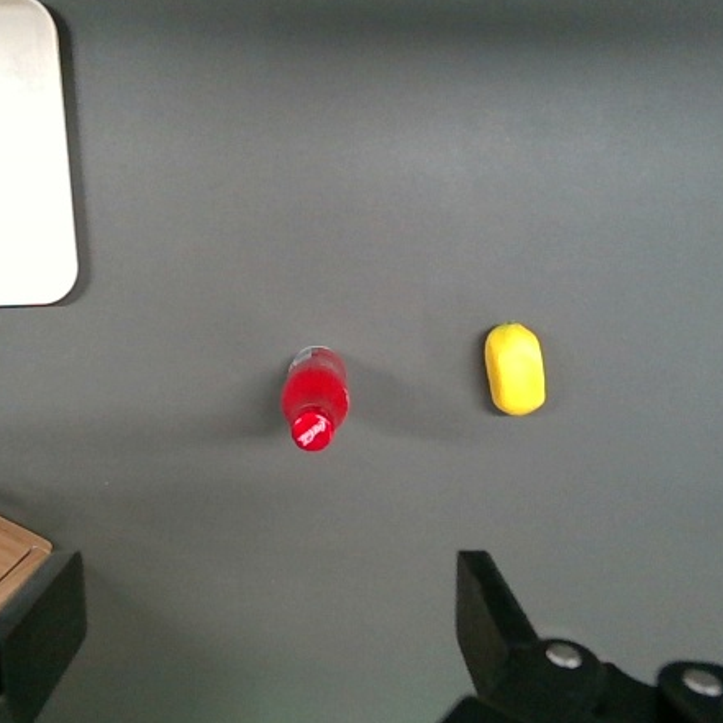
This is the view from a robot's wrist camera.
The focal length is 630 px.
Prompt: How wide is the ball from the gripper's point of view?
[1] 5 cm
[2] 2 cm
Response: 1

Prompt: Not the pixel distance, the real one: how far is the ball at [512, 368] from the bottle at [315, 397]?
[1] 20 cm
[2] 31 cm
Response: 1

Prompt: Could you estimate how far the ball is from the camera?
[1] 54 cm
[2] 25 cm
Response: 1

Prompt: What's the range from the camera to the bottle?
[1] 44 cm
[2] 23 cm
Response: 1

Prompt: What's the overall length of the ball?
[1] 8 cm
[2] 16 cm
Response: 1

